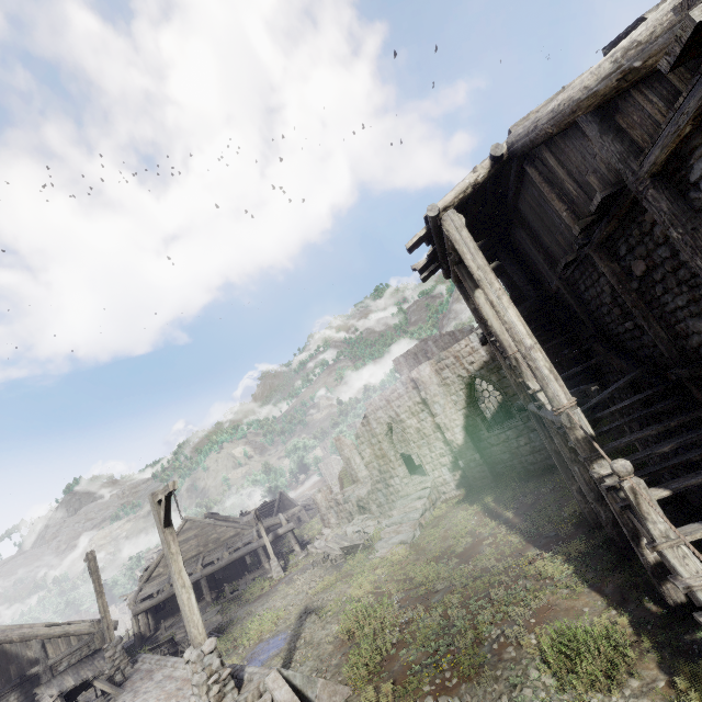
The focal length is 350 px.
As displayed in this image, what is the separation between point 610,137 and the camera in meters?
5.08

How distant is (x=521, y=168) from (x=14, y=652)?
1198 inches

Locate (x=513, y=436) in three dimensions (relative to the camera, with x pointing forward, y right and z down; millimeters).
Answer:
(17891, 8302, 4333)

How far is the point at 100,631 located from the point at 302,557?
12.4 metres

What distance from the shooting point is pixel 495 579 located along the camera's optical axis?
10188 mm

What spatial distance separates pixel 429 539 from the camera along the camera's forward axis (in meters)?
17.1

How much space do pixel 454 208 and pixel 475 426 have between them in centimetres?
1377

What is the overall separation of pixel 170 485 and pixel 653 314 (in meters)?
10.5

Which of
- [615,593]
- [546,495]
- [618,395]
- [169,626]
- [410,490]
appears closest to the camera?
[615,593]

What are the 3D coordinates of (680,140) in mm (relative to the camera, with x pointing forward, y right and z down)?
(4078, 3830, -2441)

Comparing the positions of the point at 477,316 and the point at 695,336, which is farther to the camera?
the point at 477,316

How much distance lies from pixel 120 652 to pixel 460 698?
14.3m

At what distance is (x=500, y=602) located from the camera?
9070 mm

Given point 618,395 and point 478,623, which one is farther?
point 618,395

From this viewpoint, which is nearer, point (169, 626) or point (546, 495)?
point (546, 495)

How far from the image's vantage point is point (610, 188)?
525 centimetres

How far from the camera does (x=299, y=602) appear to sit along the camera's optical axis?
55.1 feet

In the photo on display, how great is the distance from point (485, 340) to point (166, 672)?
1563 centimetres

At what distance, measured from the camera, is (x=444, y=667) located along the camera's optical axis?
25.5ft

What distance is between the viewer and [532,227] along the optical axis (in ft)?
31.5

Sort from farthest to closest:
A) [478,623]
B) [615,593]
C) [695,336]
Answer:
[478,623]
[615,593]
[695,336]

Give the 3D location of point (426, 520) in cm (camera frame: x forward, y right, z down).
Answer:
(1919, 411, 926)

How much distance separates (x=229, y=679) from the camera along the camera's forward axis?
775 cm
